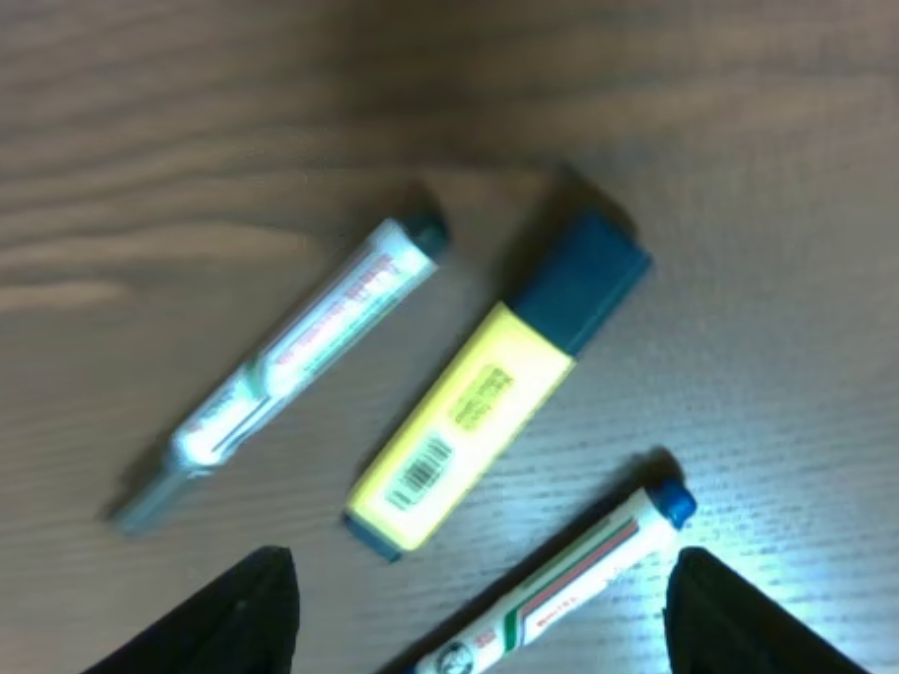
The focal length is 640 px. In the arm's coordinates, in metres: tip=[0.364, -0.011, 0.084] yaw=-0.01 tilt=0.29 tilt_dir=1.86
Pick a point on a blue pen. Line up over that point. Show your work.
Blue pen: pixel (639, 529)
Spot straight below the gripper: (498, 427)
Error right in the image: about 0.039 m
Error up in the image: about -0.029 m
Image right, in the arm's axes = (cos(yaw), sin(yaw)) = (cos(-0.01), sin(-0.01)) = (1.000, -0.010)
Image up, in the arm's axes = (-sin(yaw), cos(yaw)) = (0.010, 1.000)
Move = error right * image right + error up * image up = 0.039 * (1.000, -0.010) + (-0.029) * (0.010, 1.000) = (0.039, -0.029) m
New position = tip + move = (0.364, -0.011) + (0.039, -0.029) = (0.403, -0.040) m
Distance to move = sqrt(0.039^2 + (-0.029)^2) = 0.049 m
Lined up before the move (within 0.02 m)? 0.049 >= 0.02, so no
